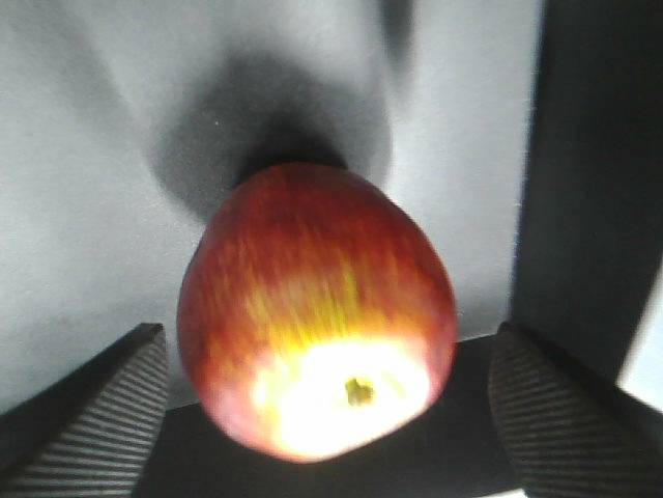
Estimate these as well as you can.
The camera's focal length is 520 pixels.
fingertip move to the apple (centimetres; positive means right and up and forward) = [0, 2, 0]
